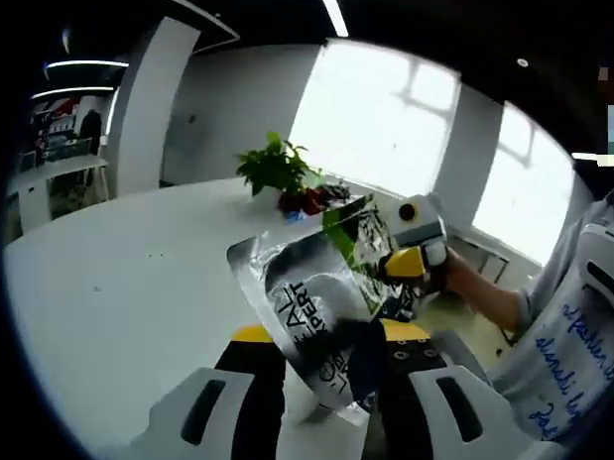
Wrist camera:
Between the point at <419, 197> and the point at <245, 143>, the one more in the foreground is the point at <419, 197>.
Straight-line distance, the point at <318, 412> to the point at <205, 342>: nine inches.
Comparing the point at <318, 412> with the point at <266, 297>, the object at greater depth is the point at <318, 412>.
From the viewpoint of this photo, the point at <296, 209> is forty inches away.
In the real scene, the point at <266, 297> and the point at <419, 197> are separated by ten inches, point to point.
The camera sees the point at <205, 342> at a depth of twelve inches.
